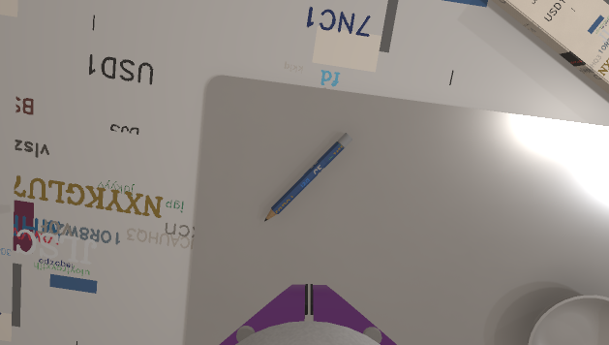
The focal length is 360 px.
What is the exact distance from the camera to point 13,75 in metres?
0.348

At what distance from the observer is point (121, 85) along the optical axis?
0.348m

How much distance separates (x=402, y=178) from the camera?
0.357 metres

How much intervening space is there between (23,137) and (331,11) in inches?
12.92

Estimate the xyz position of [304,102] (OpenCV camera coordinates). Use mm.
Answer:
(1, -68, 344)

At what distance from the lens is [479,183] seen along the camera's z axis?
1.167 feet

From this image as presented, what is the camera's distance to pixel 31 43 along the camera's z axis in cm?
34.2

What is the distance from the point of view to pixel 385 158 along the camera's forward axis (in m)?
0.353

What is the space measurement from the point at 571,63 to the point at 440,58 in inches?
4.76

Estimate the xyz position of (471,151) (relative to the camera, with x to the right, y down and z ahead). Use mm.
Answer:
(164, -21, 350)

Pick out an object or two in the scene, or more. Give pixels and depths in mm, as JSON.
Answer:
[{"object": "pencil", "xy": [310, 175], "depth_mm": 349}]

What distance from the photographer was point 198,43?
0.339m

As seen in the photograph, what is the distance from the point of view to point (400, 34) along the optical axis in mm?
333

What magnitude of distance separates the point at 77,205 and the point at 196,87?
175mm
